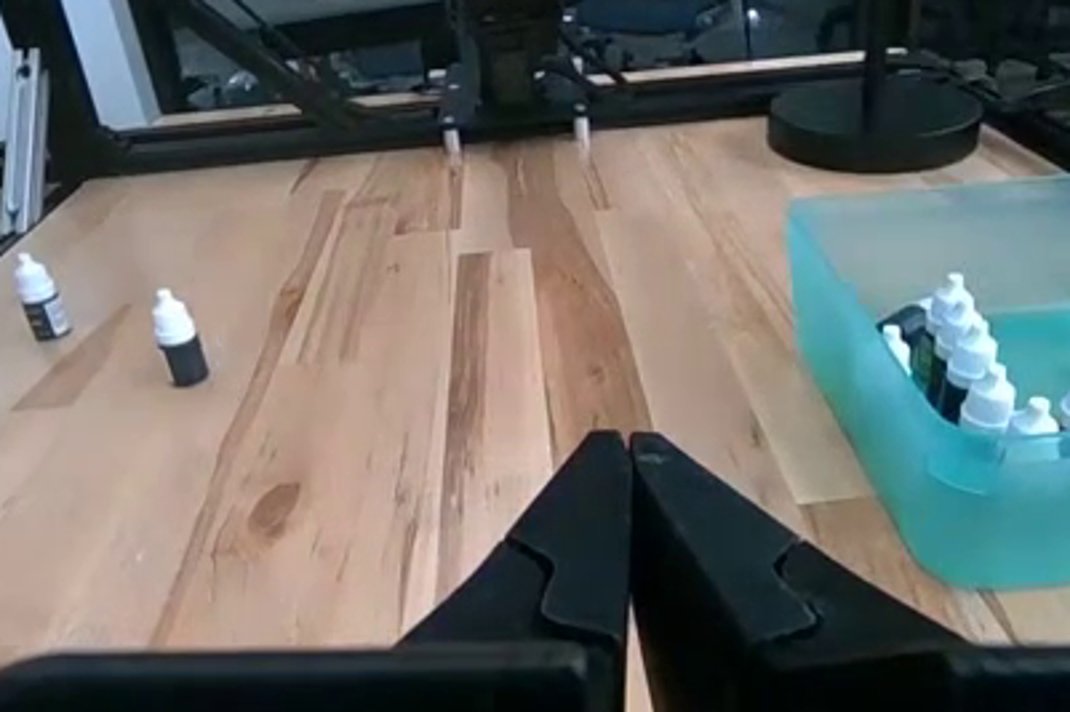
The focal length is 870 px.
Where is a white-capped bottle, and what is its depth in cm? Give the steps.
Pixel: (36, 286)
Edges: (23, 253), (54, 338)
Apparent size = √((54 − 23)² + (338 − 253)²) = 90 px
Real size ≈ 4.9 cm
Depth = focal length × real size / apparent size = 870 × 4.9 / 90 = 47.4 cm
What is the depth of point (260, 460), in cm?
36.8
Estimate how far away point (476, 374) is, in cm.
41.4
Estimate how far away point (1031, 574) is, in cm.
26.9
